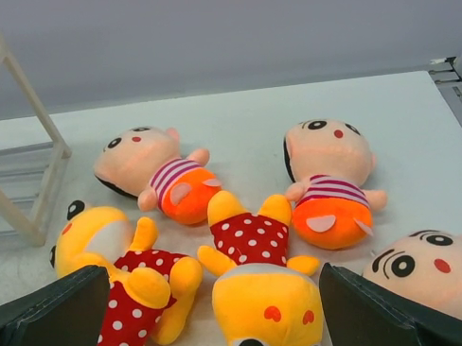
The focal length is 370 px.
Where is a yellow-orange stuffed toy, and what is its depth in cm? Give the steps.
Pixel: (265, 294)
Edge pixels: (213, 289), (312, 281)
Apparent size = √((312 − 213)² + (289 − 281)²) = 99 px
True size ≈ 9.4 cm
Distance = focal length × true size ÷ apparent size = 370 × 9.4 ÷ 99 = 35.1 cm
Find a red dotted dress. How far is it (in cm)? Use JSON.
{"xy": [128, 324], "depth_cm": 33.0}
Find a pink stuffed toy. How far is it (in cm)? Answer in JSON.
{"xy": [437, 269], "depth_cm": 31.6}
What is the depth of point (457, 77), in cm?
63.3
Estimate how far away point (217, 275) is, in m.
0.39
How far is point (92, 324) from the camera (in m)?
0.14
